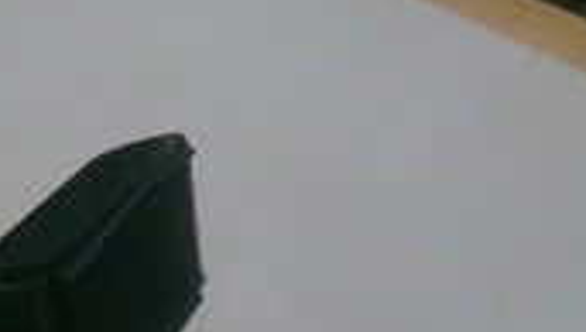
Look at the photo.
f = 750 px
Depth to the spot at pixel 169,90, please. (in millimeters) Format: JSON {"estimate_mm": 347}
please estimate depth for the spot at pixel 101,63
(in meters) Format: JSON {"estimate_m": 0.358}
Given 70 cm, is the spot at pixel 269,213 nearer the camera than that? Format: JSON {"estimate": true}
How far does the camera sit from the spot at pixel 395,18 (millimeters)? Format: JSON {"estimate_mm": 413}
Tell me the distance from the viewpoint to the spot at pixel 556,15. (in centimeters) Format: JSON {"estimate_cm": 46.9}
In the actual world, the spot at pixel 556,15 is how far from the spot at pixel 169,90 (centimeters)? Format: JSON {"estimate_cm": 26.6}
